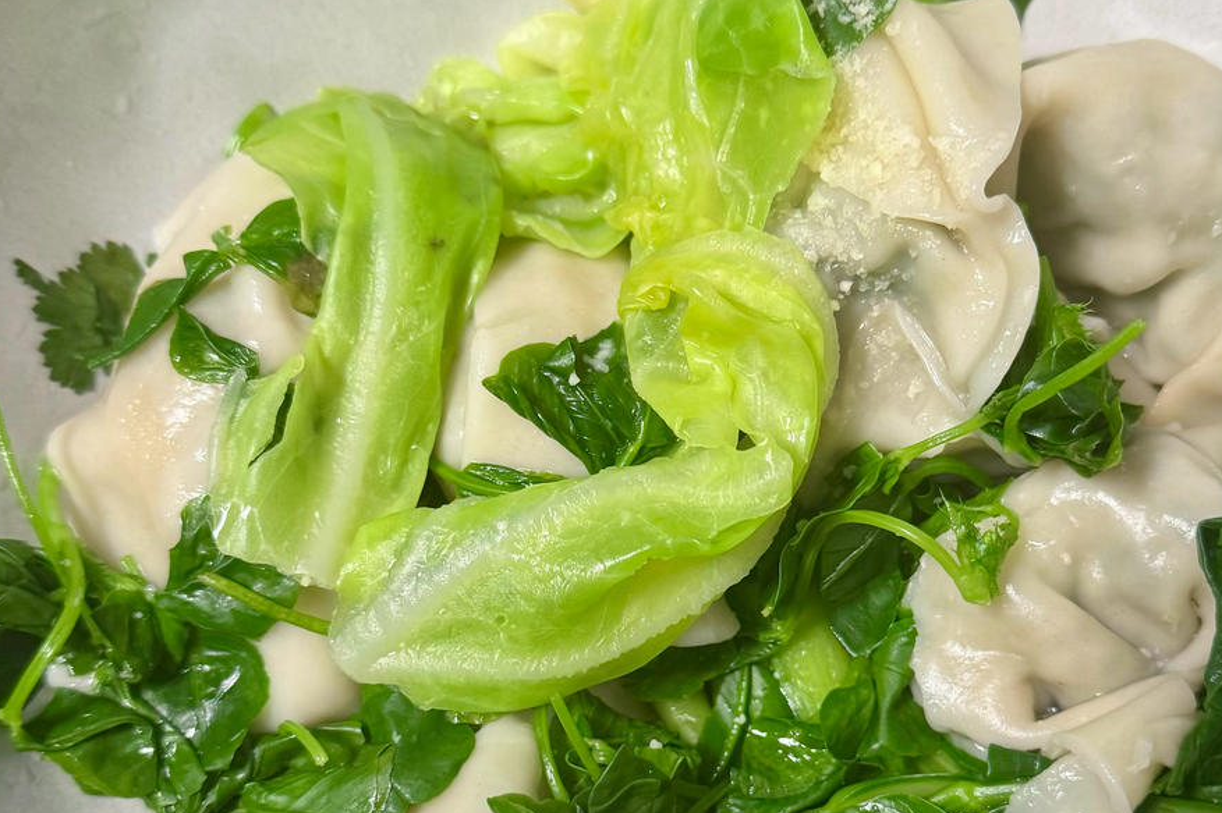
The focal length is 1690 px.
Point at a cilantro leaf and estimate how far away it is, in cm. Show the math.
Pixel: (81, 309)
Endpoints: (53, 380), (107, 244)
Size in pixels = √((107 − 53)² + (380 − 244)²) = 146 px
Actual size ≈ 1.8 cm
Depth = focal length × actual size ÷ size in pixels = 1690 × 1.8 ÷ 146 = 20.8 cm
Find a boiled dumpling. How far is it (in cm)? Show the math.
Pixel: (917, 222)
Endpoints: (902, 441), (937, 9)
Size in pixels = √((937 − 902)² + (441 − 9)²) = 433 px
Actual size ≈ 4.9 cm
Depth = focal length × actual size ÷ size in pixels = 1690 × 4.9 ÷ 433 = 19.1 cm
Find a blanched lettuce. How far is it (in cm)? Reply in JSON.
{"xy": [712, 11], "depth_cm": 18.3}
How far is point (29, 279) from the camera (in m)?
0.204
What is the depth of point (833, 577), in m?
0.190
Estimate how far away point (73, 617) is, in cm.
19.6
